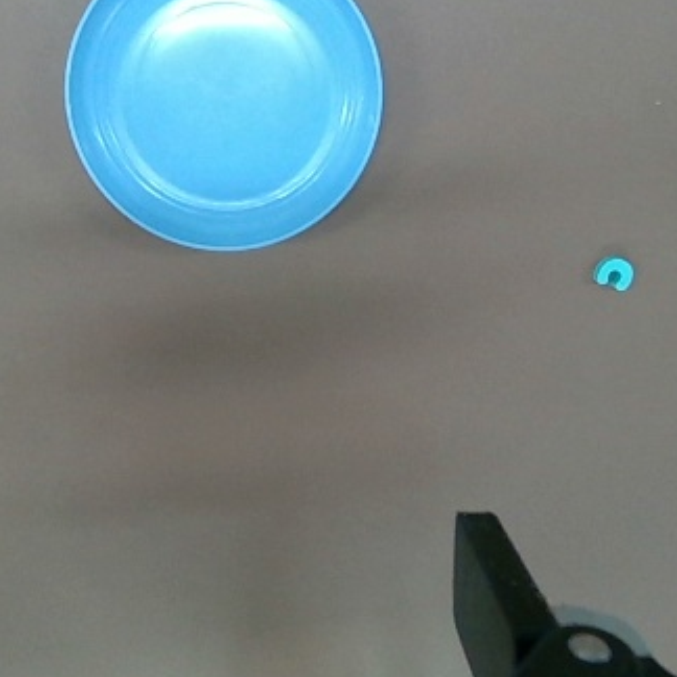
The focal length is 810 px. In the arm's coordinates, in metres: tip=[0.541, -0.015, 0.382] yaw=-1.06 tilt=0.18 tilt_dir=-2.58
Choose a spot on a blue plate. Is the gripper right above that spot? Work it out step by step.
Blue plate: at (224, 90)
Spot straight below the gripper: (247, 167)
Gap right in the image ≈ -0.013 m
Gap up in the image ≈ 0.050 m
Image right, in the arm's axes = (cos(yaw), sin(yaw)) = (cos(-1.06), sin(-1.06)) = (0.489, -0.872)
Image up, in the arm's axes = (-sin(yaw), cos(yaw)) = (0.872, 0.489)
Move = gap right · image right + gap up · image up = -0.013 · (0.489, -0.872) + 0.050 · (0.872, 0.489) = (0.037, 0.036) m
Goal = tip + move = (0.541, -0.015) + (0.037, 0.036) = (0.578, 0.021) m
Length of the move = √(0.037² + 0.036²) = 0.052 m
Lined up (within 0.02 m)? 0.052 ≥ 0.02, so no
